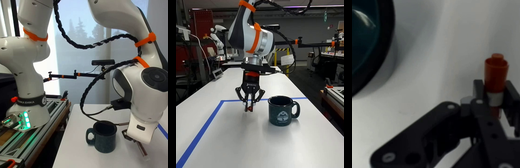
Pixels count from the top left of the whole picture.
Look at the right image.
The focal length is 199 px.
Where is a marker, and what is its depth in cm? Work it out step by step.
Location: (496, 74)
Opposite edges: (484, 84), (504, 84)
Size in the image = 504 - 484 = 20 px
True size ~ 1.5 cm
Depth = focal length * true size / size in the image = 199 * 1.5 / 20 = 14.9 cm
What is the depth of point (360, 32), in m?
0.186
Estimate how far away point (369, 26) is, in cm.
18.8
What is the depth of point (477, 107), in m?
0.120
